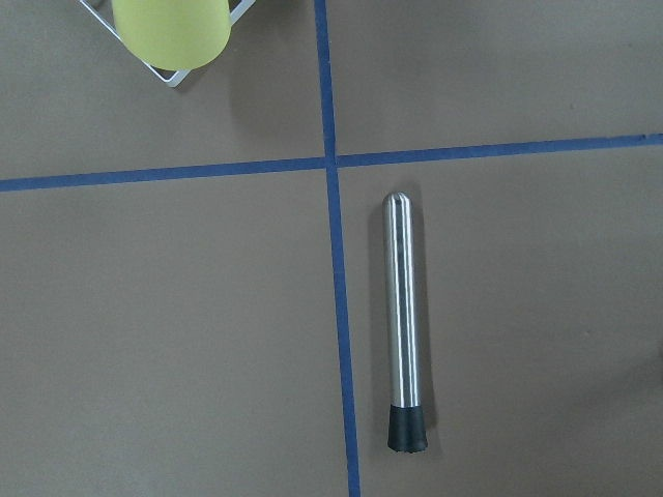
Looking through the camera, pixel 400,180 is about 405 millimetres away.
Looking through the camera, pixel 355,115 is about 404 millimetres away.
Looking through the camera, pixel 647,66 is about 403 millimetres away.
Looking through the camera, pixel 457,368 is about 406 millimetres away.
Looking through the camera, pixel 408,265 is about 391 millimetres away.
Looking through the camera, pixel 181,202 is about 405 millimetres away.
